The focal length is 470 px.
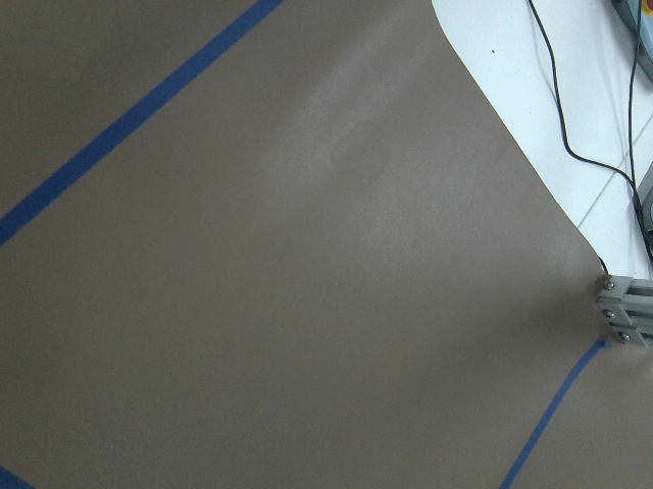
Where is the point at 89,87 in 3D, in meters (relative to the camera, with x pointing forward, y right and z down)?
(0.258, -0.130, -0.087)

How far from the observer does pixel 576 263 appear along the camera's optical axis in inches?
16.80

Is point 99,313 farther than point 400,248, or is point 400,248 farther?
point 400,248

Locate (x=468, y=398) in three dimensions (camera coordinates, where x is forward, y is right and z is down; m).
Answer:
(0.379, 0.114, 0.122)

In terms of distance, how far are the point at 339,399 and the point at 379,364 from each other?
39mm

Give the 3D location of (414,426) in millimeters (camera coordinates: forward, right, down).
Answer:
(357, 67, 136)

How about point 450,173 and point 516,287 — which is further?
point 516,287

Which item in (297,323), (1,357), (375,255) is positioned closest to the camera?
(1,357)

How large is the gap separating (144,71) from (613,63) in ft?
1.973

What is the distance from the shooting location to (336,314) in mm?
327

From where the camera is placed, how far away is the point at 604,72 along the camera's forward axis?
0.603 m

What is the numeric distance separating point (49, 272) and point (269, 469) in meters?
0.181

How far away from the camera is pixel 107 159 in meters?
0.263

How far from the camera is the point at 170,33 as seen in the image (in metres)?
0.276

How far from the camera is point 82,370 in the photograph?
0.260m

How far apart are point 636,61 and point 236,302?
2.085ft

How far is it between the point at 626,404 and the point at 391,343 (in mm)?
288

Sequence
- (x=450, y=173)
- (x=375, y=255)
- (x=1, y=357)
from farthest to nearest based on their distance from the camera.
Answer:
(x=450, y=173) → (x=375, y=255) → (x=1, y=357)

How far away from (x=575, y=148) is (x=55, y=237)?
0.571 metres

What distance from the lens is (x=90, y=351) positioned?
262 millimetres

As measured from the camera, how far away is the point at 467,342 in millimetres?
377

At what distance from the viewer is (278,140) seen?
1.004 ft
